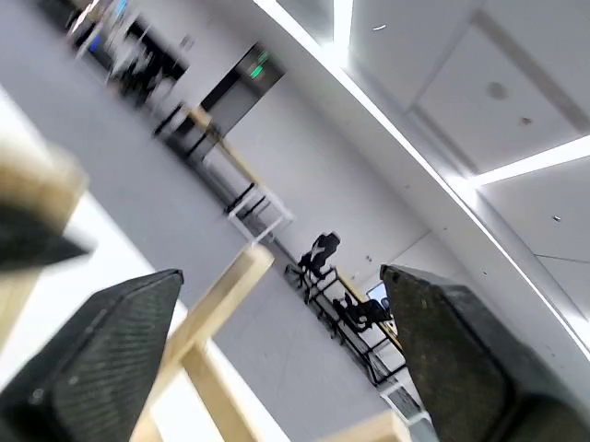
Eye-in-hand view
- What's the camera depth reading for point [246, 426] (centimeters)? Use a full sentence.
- From the lens, point [246, 426] is about 17.1 cm away.
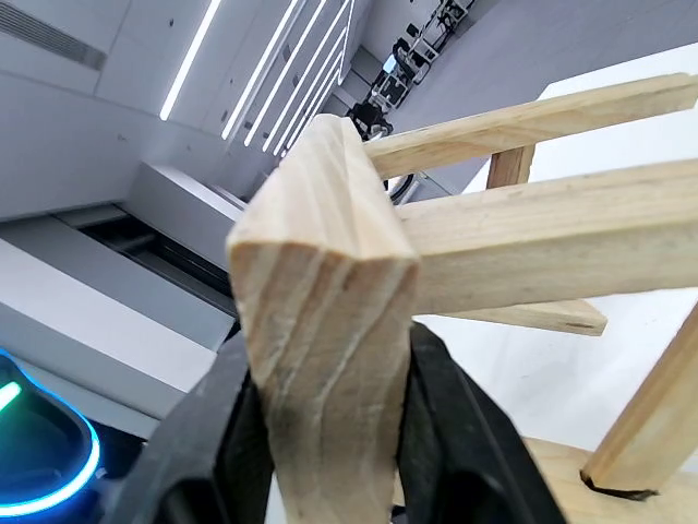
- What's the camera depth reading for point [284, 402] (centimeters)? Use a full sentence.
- From the lens, point [284, 402] is about 6.6 cm away.
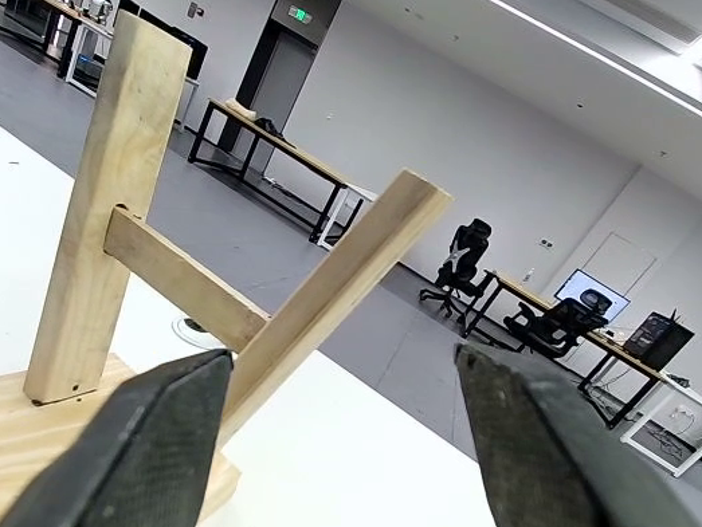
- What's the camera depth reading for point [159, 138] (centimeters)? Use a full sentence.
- From the lens, point [159, 138] is about 21.2 cm away.
